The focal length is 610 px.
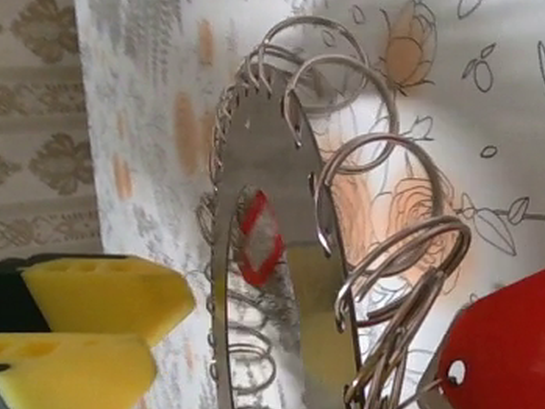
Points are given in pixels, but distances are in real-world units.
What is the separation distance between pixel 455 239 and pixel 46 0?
25.60 inches

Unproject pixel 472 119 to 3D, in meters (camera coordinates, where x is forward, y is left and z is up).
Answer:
(0.110, -0.037, 0.016)

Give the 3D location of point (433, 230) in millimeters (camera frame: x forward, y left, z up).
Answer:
(113, -31, -5)

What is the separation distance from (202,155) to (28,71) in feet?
1.542

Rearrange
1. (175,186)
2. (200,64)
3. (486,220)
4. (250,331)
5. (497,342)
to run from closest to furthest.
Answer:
(497,342), (486,220), (250,331), (200,64), (175,186)

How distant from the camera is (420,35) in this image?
12.1 centimetres

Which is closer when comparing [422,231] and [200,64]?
[422,231]

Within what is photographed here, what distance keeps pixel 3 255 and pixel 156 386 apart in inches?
12.42

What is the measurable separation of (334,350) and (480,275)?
31 mm

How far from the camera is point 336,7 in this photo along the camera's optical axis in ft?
0.496

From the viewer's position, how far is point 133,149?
0.423 m

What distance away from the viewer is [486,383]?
0.091m

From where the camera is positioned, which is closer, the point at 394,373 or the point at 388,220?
the point at 394,373

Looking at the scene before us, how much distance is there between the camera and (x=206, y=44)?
25.1 cm

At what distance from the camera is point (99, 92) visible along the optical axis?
1.737ft

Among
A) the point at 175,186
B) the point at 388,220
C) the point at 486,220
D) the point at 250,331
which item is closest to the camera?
the point at 486,220

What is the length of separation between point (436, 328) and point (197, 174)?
0.587 feet

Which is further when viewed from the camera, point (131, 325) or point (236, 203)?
point (131, 325)

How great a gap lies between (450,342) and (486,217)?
2.5cm

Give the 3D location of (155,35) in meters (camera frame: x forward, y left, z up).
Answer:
(0.326, 0.059, 0.087)

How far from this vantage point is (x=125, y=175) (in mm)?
462

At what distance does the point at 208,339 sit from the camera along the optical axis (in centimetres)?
30.8

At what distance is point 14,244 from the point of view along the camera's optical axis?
0.696 metres
